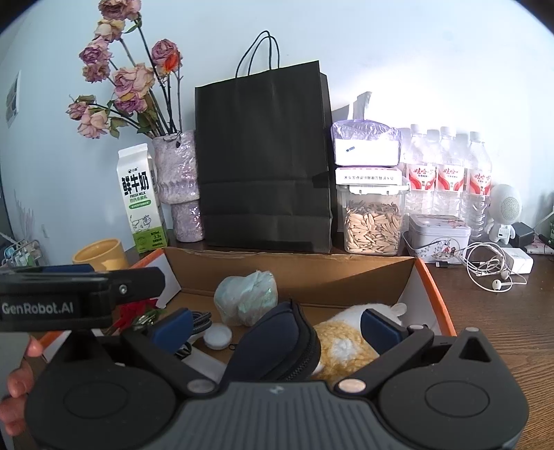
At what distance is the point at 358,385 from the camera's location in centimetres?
5.6

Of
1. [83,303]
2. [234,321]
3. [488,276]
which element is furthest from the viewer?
[488,276]

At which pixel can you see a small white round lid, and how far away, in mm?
(217,336), 240 mm

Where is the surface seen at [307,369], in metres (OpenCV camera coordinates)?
(0.014, 0.058, 0.114)

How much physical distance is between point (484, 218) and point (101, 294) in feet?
1.935

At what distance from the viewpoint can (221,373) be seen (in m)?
0.173

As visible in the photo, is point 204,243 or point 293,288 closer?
point 293,288

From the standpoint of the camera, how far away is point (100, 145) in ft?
2.221

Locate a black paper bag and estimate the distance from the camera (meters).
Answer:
(263, 156), 0.429 meters

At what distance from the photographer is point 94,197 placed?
0.783 m

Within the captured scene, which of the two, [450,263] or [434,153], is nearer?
[450,263]

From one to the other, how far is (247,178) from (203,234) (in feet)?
0.584

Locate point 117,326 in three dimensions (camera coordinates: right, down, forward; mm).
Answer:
(-172, 83, 230)

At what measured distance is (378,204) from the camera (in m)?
0.385

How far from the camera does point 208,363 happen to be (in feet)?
0.595

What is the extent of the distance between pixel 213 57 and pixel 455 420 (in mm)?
666

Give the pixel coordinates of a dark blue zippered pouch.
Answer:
[277, 341]

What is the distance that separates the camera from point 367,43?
364mm

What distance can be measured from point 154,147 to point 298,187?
1.040ft

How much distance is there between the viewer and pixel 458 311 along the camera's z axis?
0.258 meters
